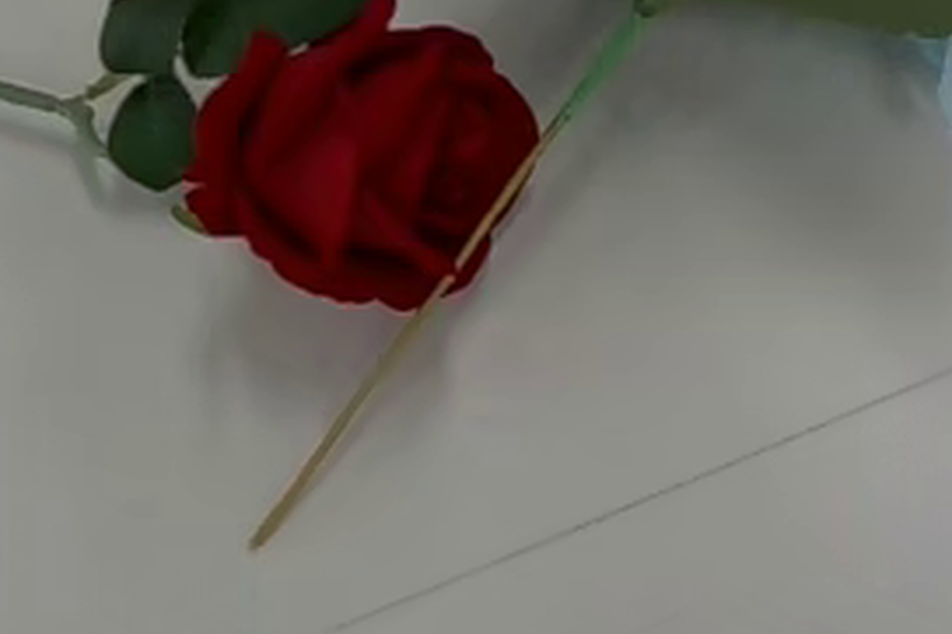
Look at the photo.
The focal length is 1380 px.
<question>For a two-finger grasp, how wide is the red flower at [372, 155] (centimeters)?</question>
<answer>7</answer>
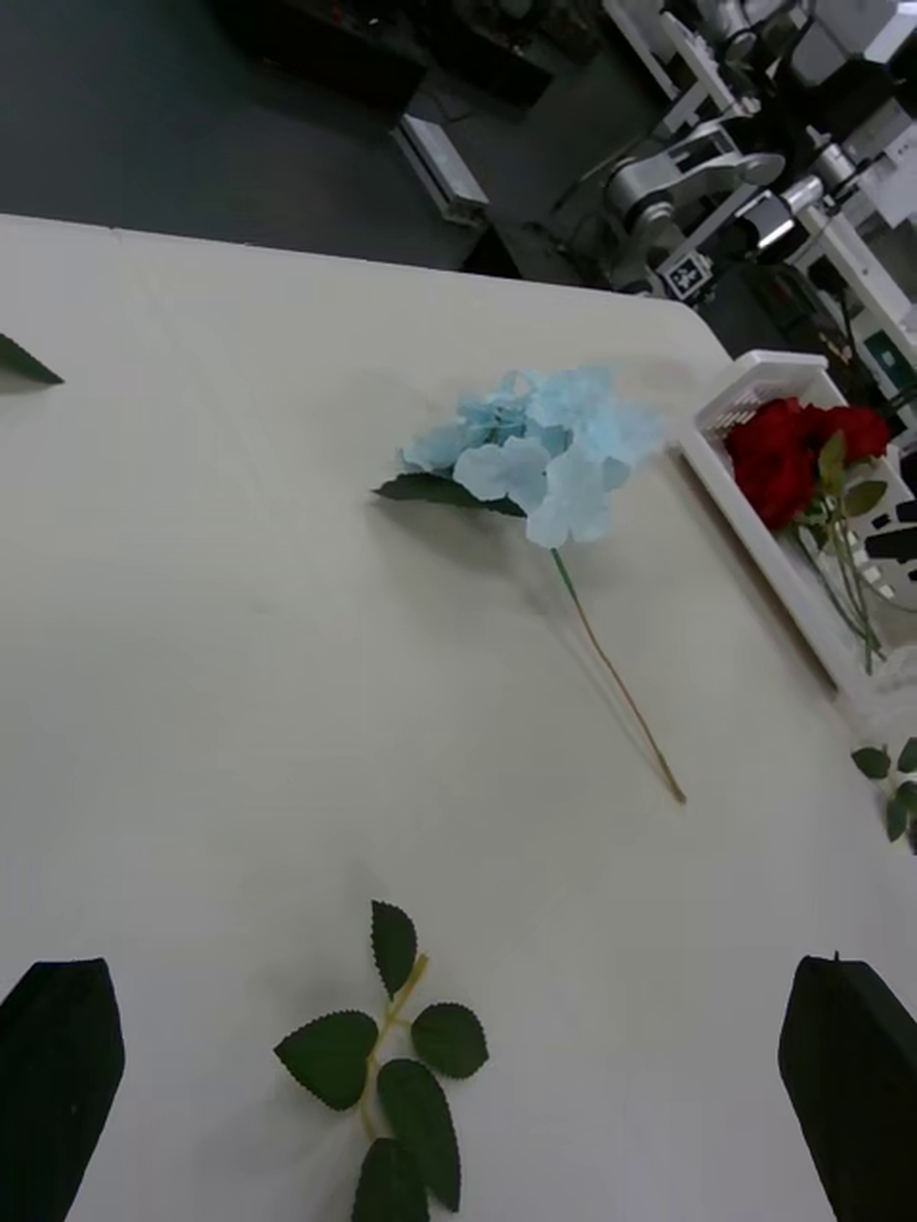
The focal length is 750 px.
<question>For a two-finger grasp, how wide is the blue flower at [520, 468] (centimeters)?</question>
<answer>4</answer>
